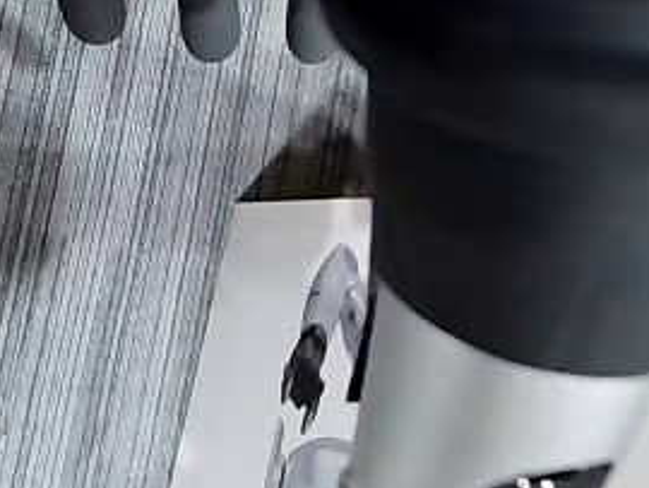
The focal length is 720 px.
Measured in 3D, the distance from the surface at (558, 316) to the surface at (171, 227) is 0.608 m.
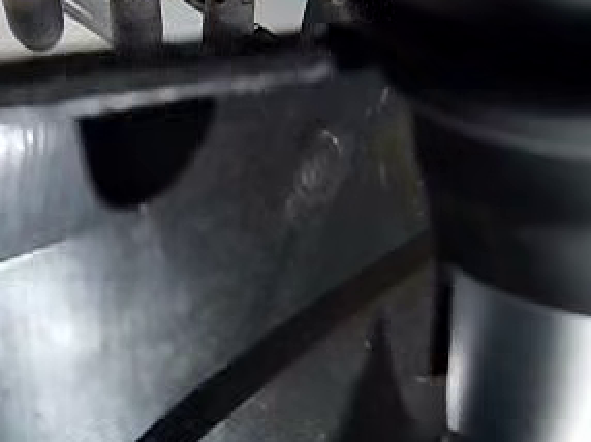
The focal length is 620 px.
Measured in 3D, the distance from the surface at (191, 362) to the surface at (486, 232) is 0.074 m.
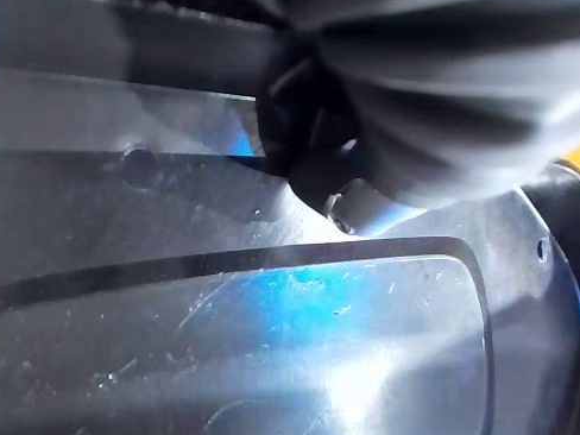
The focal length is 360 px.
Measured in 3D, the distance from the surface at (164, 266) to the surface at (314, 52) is 0.061 m.
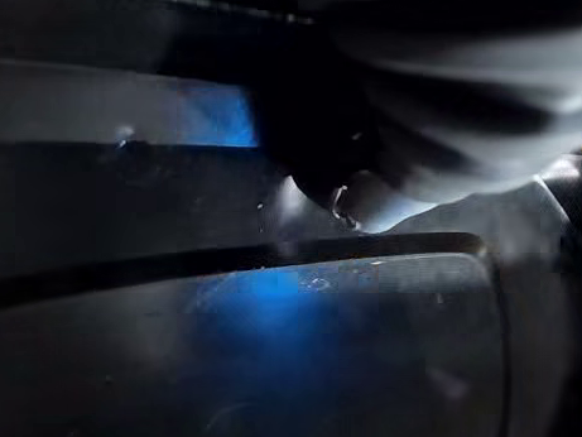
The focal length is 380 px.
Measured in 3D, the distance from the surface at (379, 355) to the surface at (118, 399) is 0.073 m.
